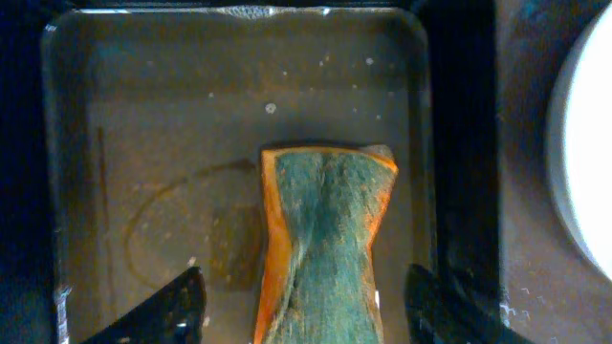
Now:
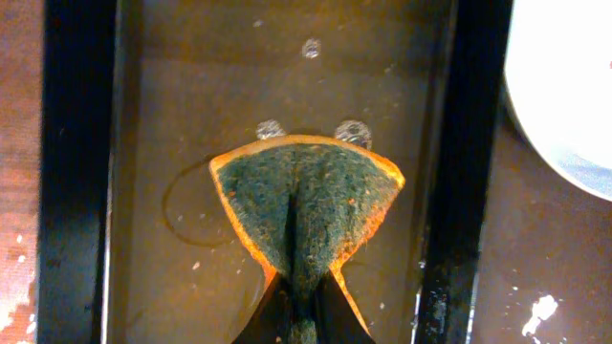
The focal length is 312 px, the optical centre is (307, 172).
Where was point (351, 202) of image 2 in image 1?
moved
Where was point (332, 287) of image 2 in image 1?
on the gripper
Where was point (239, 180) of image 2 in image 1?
moved
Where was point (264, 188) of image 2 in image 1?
moved
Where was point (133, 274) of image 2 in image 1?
out of view
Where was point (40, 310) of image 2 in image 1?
out of view
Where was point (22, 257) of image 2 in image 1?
out of view
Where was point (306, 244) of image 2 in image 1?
moved
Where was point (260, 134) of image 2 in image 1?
hidden
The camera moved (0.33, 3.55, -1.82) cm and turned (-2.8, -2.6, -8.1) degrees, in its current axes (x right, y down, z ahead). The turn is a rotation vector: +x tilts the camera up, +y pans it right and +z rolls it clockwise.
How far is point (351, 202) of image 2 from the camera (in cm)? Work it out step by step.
Match in image 1: it moved, so can't triangulate
Depth ~ 8.8 cm
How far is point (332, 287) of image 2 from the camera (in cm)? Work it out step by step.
Match in image 1: it moves with the camera, so can't triangulate
Depth ~ 7.5 cm
